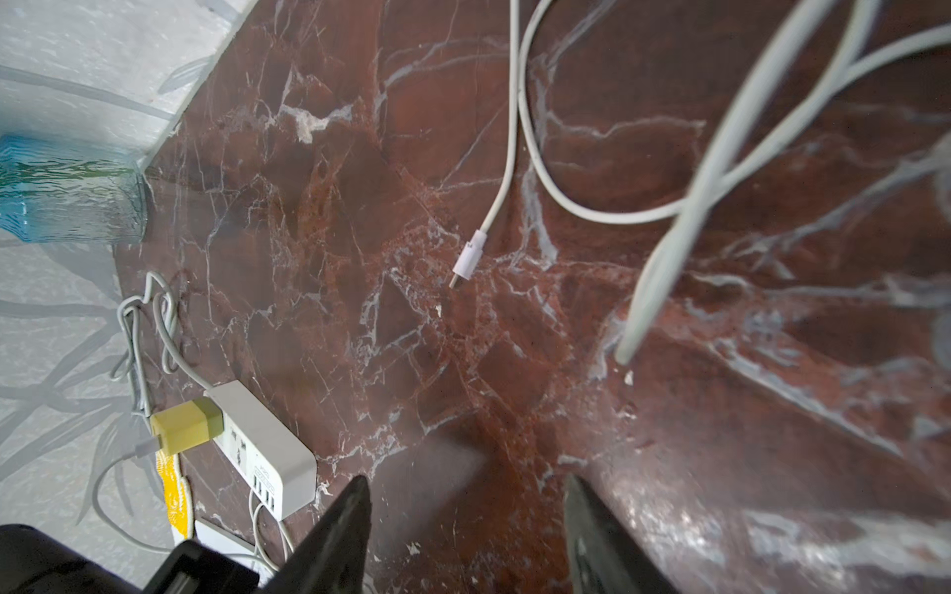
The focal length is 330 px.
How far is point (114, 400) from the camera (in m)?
0.64
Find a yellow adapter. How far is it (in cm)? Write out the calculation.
Pixel: (184, 426)
Opposite edges: (180, 404), (196, 446)
Size in the image = sqrt((196 - 180)**2 + (446 - 404)**2) = 45 px
Real size ~ 4.1 cm
Distance = focal length * real size / size in the image = 330 * 4.1 / 45 = 30.1 cm
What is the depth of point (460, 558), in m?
0.21
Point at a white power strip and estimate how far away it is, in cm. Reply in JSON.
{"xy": [263, 451], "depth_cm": 29.1}
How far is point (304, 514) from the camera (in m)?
0.32
